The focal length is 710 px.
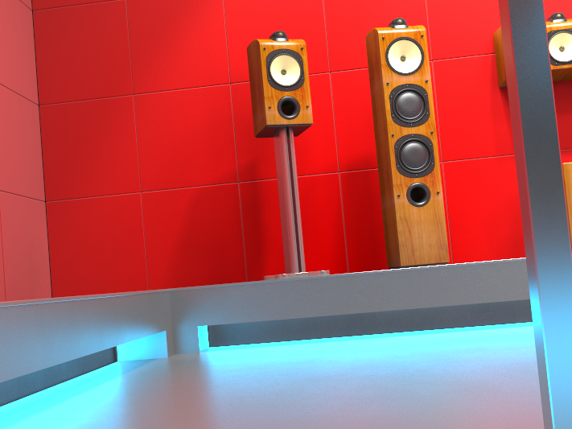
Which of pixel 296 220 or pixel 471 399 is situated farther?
pixel 296 220

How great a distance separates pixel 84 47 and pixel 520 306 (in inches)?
96.7

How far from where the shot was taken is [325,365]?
77.9 inches

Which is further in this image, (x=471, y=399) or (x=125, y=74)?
(x=125, y=74)

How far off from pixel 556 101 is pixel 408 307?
146 centimetres

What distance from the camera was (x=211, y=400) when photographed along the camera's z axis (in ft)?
5.06

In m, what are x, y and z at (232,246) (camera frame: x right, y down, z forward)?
(-0.26, 0.16, 3.53)

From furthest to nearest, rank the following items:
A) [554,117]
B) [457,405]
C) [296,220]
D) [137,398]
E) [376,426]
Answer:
[296,220]
[137,398]
[457,405]
[376,426]
[554,117]

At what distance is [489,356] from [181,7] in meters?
2.51

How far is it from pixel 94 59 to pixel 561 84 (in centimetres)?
232

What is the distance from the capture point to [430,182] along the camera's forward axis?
2.94 metres

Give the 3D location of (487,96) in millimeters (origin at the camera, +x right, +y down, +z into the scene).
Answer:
(975, -570, 3492)

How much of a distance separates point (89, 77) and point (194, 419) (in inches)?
106

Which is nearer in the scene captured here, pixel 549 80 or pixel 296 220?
pixel 549 80

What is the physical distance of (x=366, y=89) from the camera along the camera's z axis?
354cm

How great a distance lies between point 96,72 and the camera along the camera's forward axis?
144 inches

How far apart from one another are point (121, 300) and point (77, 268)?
1547mm

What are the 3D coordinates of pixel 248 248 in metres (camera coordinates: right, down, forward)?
(-0.18, 0.17, 3.52)

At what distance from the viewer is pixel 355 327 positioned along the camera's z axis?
286 centimetres

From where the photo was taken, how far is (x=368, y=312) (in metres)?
2.87

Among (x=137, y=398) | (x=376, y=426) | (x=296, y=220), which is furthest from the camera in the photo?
(x=296, y=220)

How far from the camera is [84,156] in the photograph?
3622mm

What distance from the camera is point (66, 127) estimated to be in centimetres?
364
